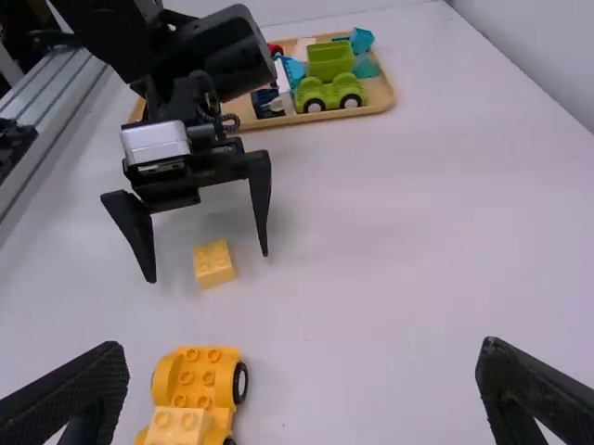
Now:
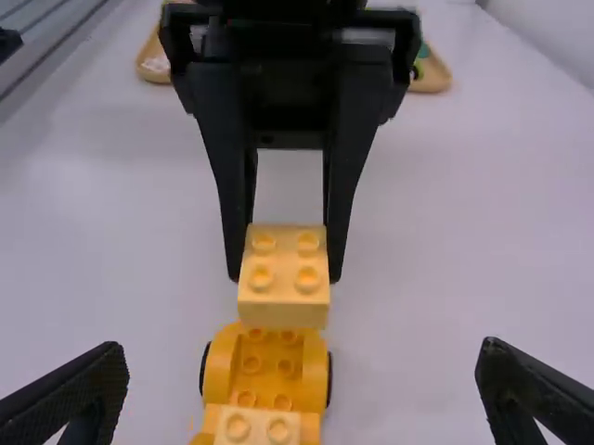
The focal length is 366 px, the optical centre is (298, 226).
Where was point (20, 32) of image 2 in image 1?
[35, 125]
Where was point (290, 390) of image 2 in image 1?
[210, 393]
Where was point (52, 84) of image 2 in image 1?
[63, 161]
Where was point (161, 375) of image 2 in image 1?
[136, 388]
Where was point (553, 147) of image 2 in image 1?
[480, 153]
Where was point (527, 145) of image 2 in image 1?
[456, 154]
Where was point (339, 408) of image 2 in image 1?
[256, 402]
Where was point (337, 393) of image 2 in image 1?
[256, 392]
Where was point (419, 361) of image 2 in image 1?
[321, 362]
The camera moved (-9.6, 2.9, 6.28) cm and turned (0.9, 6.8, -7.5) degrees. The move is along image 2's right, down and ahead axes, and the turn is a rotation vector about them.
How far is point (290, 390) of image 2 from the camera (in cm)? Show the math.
Match in image 1: (210, 393)
Lens distortion: small
Corrected for the turn = (210, 393) rotated by (-0.9, -6.8, 7.5) degrees = (139, 390)
Parallax in x = 139 - 290 = -151 px
Pixels from centre = 139 - 298 = -159 px
Depth = (focal length * move right - pixels from centre * move ahead) / parallax = (366 * (-9.6) - (-159) * 6.28) / (-151) = (-3513.6 - (-998.52)) / (-151) = -2515.08 / (-151) = 16.7 cm
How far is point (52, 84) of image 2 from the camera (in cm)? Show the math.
Match in image 1: (63, 161)
Lens distortion: small
Corrected for the turn = (63, 161) rotated by (-0.9, -6.8, 7.5) degrees = (9, 126)
Parallax in x = 9 - 52 = -43 px
Pixels from centre = 9 - 298 = -289 px
Depth = (focal length * move right - pixels from centre * move ahead) / parallax = (366 * (-9.6) - (-289) * 6.28) / (-43) = (-3513.6 - (-1814.92)) / (-43) = -1698.68 / (-43) = 39.5 cm
